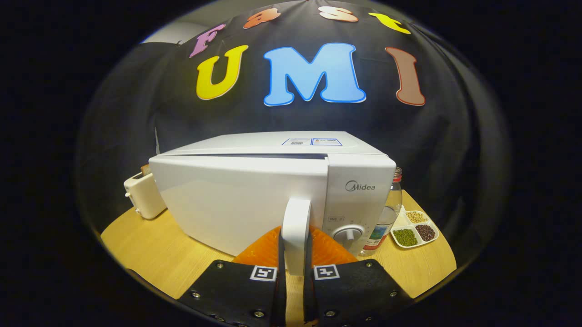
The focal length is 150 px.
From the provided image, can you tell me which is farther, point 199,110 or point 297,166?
point 199,110

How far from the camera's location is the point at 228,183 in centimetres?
14.8

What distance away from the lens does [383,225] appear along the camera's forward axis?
0.192 meters

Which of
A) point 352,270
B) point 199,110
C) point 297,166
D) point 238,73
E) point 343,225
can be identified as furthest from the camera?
point 199,110

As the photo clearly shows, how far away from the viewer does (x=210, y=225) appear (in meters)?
0.192

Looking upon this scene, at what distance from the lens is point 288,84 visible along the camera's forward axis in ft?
1.393

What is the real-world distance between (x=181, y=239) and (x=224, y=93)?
2.025 ft

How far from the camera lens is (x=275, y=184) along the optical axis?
0.452 feet

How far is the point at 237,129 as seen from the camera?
0.532 m

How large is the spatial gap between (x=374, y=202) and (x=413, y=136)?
1.463 ft

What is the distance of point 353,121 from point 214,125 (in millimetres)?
545

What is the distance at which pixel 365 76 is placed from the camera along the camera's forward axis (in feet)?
1.162

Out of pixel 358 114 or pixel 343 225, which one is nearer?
pixel 343 225

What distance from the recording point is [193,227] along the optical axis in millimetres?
217

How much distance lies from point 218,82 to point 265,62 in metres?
0.228

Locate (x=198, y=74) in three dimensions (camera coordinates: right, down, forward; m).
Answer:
(-0.492, -0.551, 0.473)

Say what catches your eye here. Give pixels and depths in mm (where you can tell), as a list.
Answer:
- microwave [254, 191]: 145 mm
- divided dish [415, 228]
- bottle [388, 213]: 185 mm
- small toaster [142, 195]
- pale wooden table [150, 250]
- control knob [348, 235]

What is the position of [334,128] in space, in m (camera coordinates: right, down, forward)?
(0.126, -0.150, 0.450)
